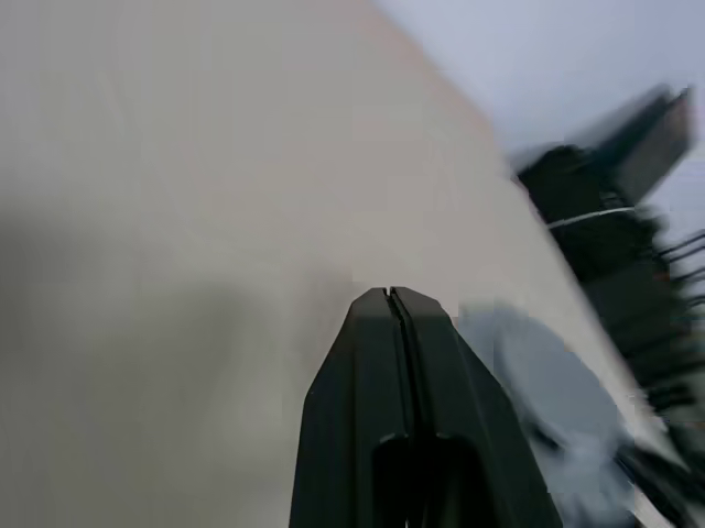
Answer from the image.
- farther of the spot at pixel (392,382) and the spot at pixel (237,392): The spot at pixel (237,392).
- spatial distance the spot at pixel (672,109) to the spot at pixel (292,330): 924 mm.
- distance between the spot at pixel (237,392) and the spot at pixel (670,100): 968 mm.
